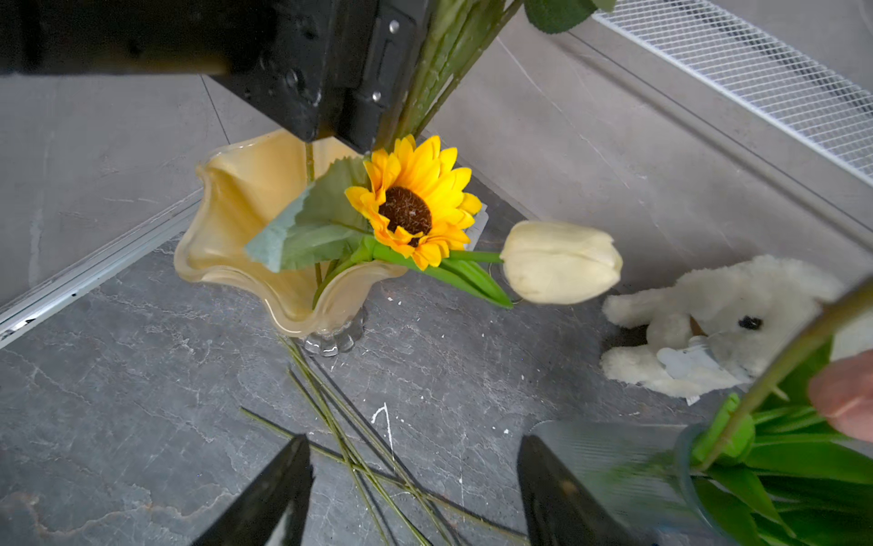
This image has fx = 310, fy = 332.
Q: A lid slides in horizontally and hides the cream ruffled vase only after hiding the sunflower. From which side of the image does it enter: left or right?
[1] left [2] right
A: 2
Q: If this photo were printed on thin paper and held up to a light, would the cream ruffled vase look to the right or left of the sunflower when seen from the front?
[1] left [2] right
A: 1
